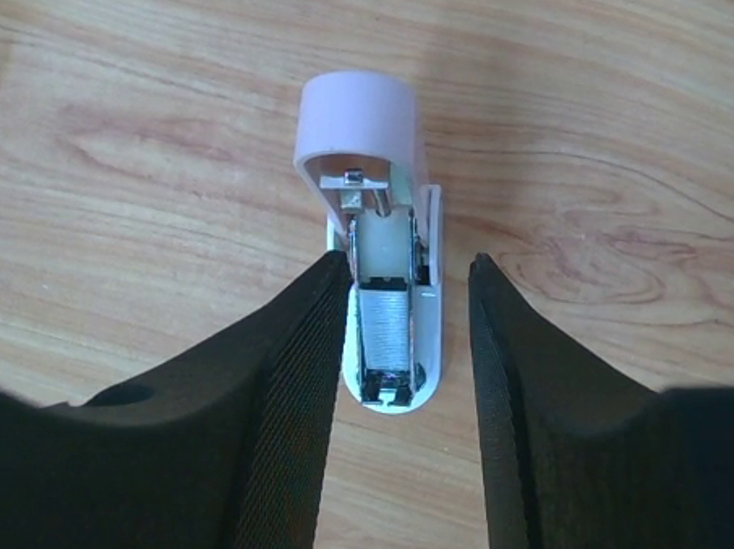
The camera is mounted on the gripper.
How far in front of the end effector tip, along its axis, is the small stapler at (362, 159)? approximately 0.6 cm
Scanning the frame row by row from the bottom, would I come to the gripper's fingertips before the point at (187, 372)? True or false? false
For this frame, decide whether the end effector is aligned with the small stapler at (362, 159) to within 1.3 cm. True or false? false
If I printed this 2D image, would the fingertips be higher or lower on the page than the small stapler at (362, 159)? lower
